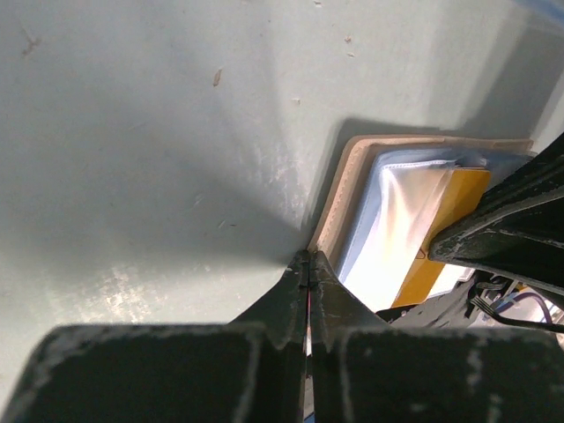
Along the viewing direction, how far away is the spot at (167, 379)?
Answer:
3.2 centimetres
Depth check: which is nearer the camera, the spot at (363, 308) or the spot at (489, 320)?
Answer:
the spot at (363, 308)
Compute the depth of the spot at (324, 165) in camera coordinates.
Answer:
12.9 centimetres
So how far away from us is the spot at (32, 129) in this picture?
Answer:
7.7 centimetres
Give me the depth of the spot at (242, 295).
Answer:
14.3 centimetres
The spot at (545, 283) — depth?
Answer:
17.4 centimetres
